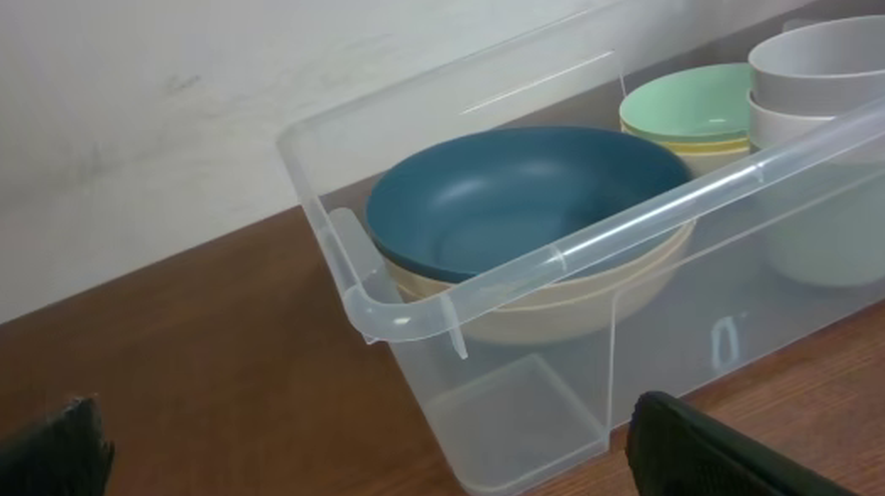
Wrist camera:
claw tip to the cream bowl near (573,291) distance - 13 centimeters
